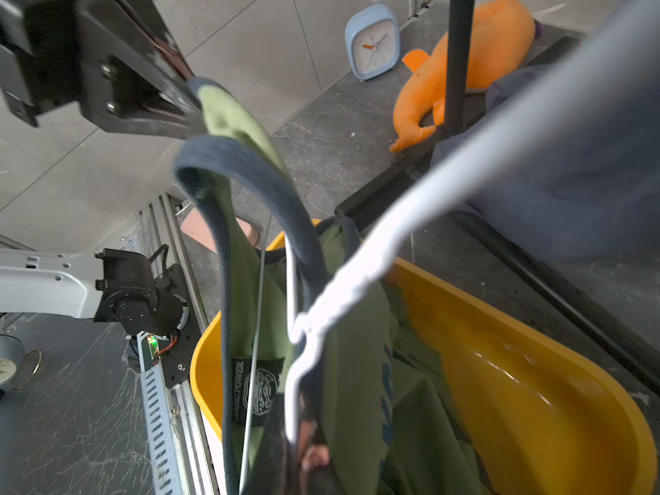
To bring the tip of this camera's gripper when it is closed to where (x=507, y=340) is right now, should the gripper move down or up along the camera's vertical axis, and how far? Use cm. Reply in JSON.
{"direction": "down", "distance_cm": 2.6}

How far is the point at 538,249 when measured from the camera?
283 millimetres

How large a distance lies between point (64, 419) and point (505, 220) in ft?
2.287

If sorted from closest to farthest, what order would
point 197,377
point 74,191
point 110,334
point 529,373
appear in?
point 529,373 < point 197,377 < point 110,334 < point 74,191

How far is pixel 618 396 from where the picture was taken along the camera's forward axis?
21.5 cm

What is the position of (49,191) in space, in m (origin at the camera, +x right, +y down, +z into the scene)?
(-0.548, -0.103, 0.479)

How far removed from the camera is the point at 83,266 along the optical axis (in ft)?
0.956

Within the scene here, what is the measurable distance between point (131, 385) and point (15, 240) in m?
0.405

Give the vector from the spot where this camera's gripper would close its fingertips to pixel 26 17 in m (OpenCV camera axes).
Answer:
(-0.122, -0.145, 0.012)

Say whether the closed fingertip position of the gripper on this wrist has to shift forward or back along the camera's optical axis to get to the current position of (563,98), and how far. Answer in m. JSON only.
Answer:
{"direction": "back", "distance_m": 0.041}

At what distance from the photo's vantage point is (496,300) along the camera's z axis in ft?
1.069

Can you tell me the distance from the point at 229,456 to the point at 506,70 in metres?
0.511

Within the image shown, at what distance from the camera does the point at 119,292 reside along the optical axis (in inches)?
12.20

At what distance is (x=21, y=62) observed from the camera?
0.115 meters

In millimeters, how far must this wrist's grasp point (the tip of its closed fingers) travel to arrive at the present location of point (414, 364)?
195

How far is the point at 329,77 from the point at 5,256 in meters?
0.652

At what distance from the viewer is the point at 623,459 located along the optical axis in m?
0.209

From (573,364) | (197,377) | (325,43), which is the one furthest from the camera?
(325,43)

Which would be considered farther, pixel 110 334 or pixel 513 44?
pixel 110 334

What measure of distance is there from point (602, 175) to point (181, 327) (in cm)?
47.9

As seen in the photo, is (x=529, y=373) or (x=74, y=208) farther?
(x=74, y=208)

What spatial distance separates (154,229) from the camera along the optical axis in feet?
1.827

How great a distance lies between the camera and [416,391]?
0.717ft

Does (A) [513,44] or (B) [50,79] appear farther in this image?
(A) [513,44]

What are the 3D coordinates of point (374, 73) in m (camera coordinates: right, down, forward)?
(0.082, -0.312, 0.547)

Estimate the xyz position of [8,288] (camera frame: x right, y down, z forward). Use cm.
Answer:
(-32.7, 3.9, 24.4)

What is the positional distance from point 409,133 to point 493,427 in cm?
35.6
